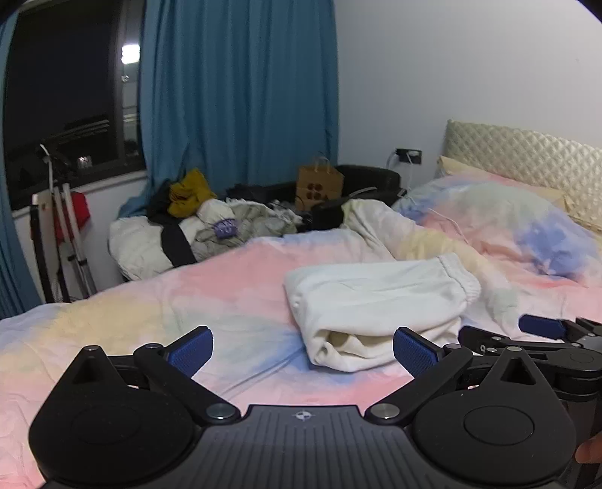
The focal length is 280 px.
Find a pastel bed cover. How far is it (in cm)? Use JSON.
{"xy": [534, 262], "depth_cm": 70.8}
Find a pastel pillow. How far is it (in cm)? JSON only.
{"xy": [450, 167], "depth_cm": 125.1}
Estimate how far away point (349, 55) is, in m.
1.72
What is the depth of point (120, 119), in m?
1.40
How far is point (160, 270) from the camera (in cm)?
110.5
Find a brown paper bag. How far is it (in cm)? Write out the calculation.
Pixel: (318, 180)
Edge pixels: (296, 191), (339, 173)
Apparent size = √((339 − 296)² + (191 − 173)²) = 47 px
Real size ≈ 31.4 cm
Depth = focal length × real size / apparent size = 280 × 31.4 / 47 = 187.1 cm
